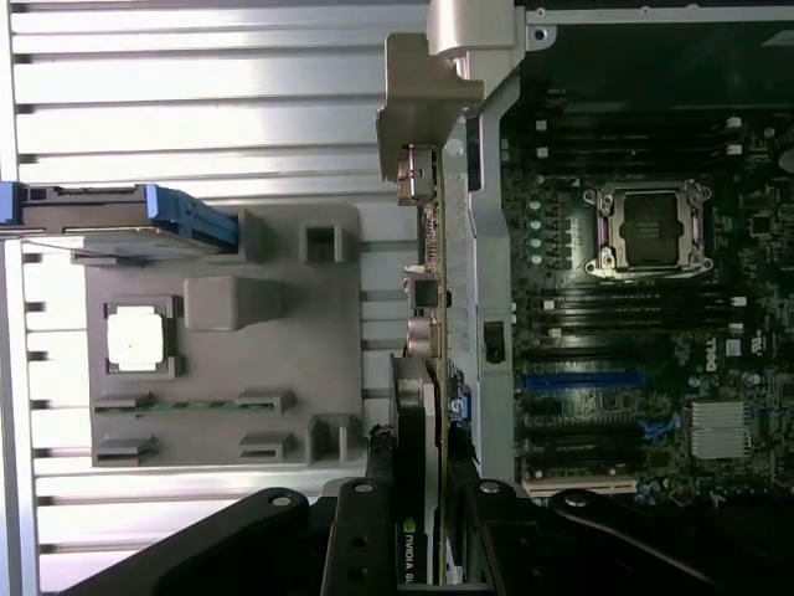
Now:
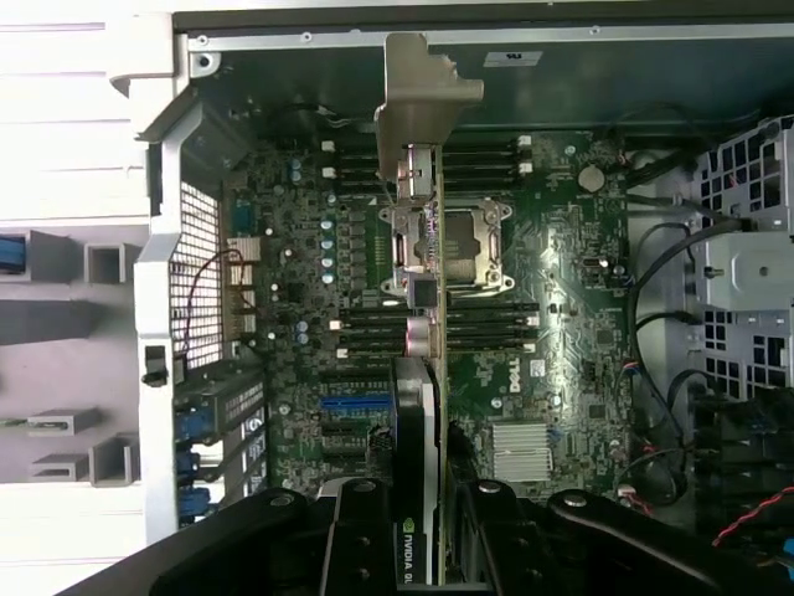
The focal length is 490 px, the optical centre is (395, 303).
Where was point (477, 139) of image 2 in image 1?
[679, 122]
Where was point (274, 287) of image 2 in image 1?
hidden
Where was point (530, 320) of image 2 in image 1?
[731, 301]
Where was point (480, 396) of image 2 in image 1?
[678, 375]
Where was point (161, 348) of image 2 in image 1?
[499, 324]
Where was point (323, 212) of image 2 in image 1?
[527, 193]
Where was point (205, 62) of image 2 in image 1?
[540, 35]
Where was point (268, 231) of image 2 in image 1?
hidden
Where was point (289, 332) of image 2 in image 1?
hidden
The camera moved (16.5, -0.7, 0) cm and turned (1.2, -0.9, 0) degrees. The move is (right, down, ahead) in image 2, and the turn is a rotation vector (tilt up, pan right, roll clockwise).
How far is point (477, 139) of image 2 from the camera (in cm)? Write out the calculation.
Same point in image 1: (679, 122)
Lens distortion: small
Without the rotation = (679, 122) rotated by (-1.2, 0.9, 0) degrees = (687, 132)
Shift in x = 687 - 477 = 210 px
Pixels from centre = 687 - 395 = 292 px
Depth = (focal length · move right - pixels from centre · move ahead) / shift = (490 · 16.5 - 292 · 0) / 210 = (8085 - 0) / 210 = 8085 / 210 = 38.5 cm
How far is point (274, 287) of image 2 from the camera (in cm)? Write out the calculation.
Same point in image 1: hidden, so can't triangulate
Depth by eye ≈ 36.8 cm
